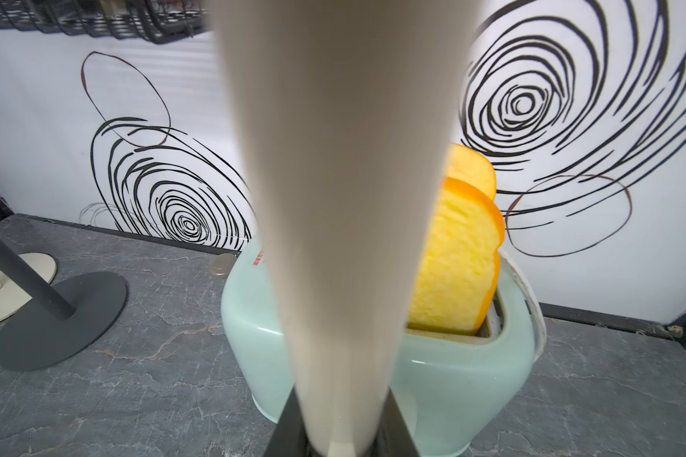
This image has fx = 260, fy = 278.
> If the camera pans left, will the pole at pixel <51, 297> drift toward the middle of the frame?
yes
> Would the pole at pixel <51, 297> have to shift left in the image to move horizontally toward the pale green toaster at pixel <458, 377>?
no
